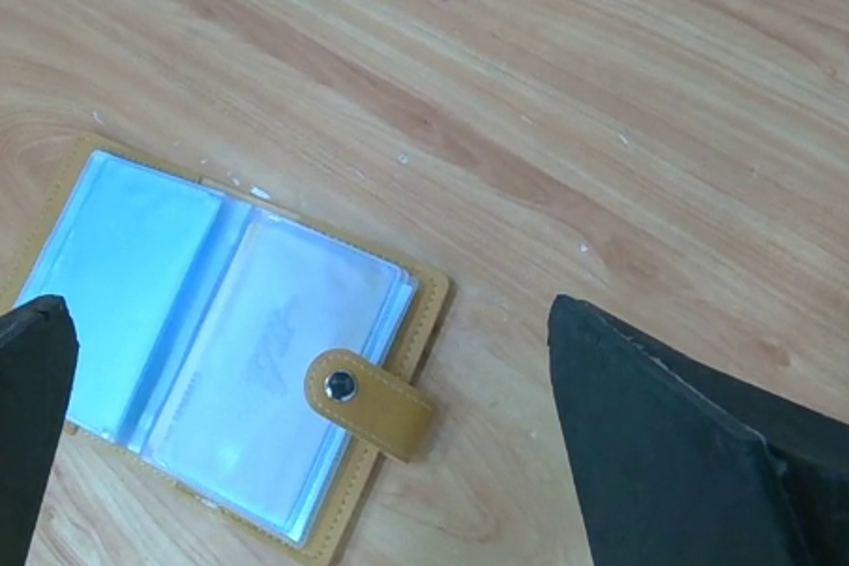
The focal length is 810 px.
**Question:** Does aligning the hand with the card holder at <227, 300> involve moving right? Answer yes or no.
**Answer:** No.

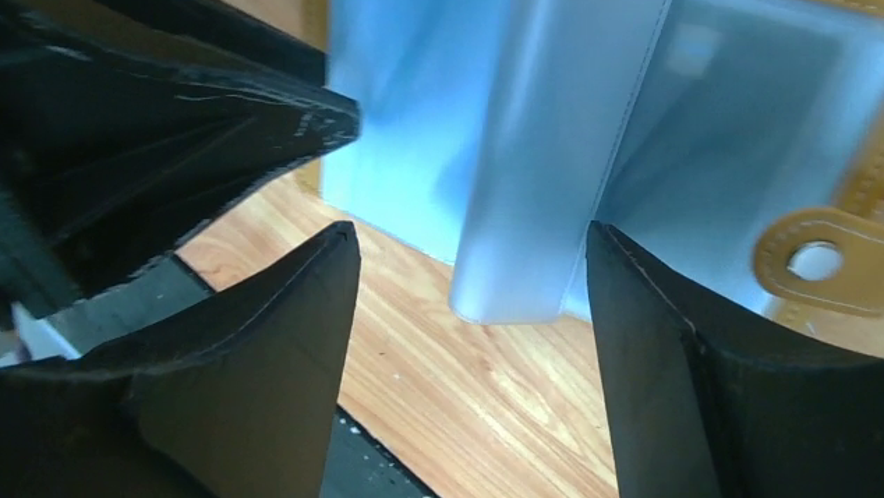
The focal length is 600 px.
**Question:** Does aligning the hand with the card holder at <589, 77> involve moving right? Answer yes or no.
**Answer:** Yes.

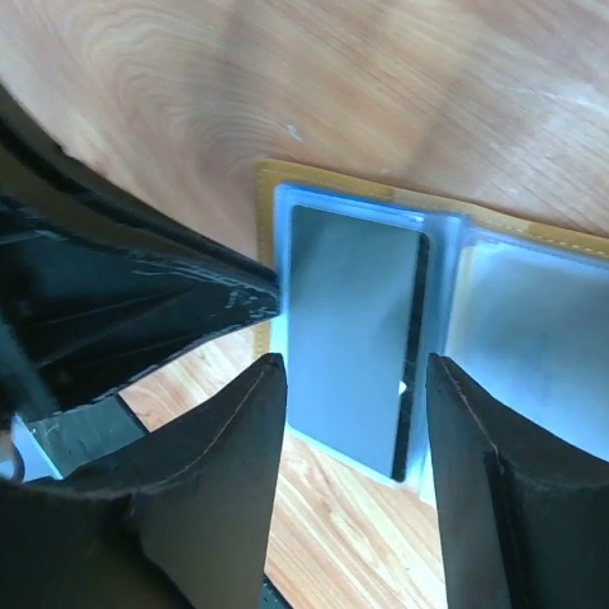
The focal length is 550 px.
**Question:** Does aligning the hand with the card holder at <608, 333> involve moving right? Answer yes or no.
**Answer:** Yes.

